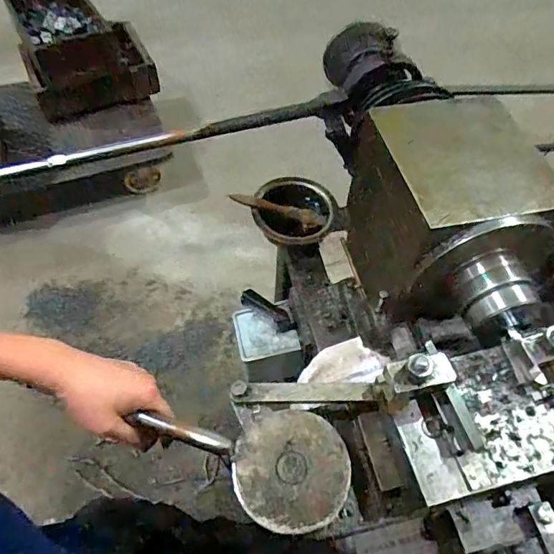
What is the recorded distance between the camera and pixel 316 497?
40.3 cm

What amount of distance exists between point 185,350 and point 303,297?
0.774 m

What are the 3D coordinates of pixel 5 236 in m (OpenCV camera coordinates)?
(-0.907, -0.137, 1.616)

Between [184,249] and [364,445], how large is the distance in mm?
1246

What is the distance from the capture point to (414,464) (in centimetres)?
39.6

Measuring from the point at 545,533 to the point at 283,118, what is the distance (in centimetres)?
53.4

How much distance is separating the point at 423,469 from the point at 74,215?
1.557 m

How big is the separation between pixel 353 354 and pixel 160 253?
1.102m

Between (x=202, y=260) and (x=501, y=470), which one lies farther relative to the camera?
(x=202, y=260)

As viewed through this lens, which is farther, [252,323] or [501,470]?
[252,323]

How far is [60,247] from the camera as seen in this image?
1.625 metres

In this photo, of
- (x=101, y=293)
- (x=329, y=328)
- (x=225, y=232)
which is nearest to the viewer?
(x=329, y=328)

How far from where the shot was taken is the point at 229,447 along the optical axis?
0.433 meters

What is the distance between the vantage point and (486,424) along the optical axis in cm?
41.4

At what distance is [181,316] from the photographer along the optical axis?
1495 millimetres

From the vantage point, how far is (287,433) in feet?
1.425

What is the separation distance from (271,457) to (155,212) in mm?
1370

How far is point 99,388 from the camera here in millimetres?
431

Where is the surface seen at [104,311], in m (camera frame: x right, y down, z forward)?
(-0.542, 0.108, 1.520)

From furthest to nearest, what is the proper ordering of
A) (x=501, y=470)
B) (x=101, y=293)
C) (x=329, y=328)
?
(x=101, y=293)
(x=329, y=328)
(x=501, y=470)

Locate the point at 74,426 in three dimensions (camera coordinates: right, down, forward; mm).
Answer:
(-532, 392, 1285)

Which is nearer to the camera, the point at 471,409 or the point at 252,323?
the point at 471,409

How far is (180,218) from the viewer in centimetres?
164.3
